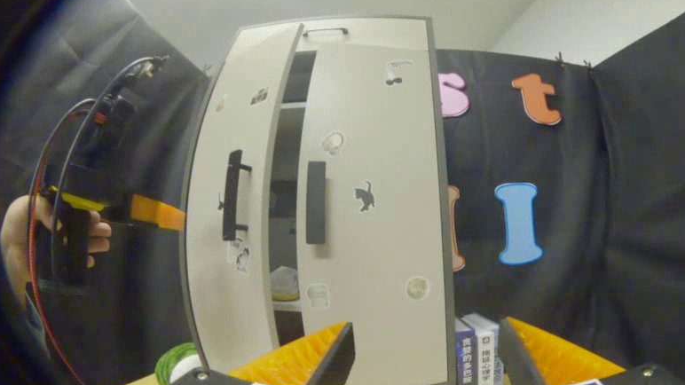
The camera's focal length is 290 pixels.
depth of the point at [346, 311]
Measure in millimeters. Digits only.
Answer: 435
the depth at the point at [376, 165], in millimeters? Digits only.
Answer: 501
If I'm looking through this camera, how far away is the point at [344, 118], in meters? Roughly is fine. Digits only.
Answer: 0.52
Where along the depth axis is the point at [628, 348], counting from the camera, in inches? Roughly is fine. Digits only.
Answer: 18
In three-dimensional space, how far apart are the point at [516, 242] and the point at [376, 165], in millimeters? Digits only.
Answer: 617
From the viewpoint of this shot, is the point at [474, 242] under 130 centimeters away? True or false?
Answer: True
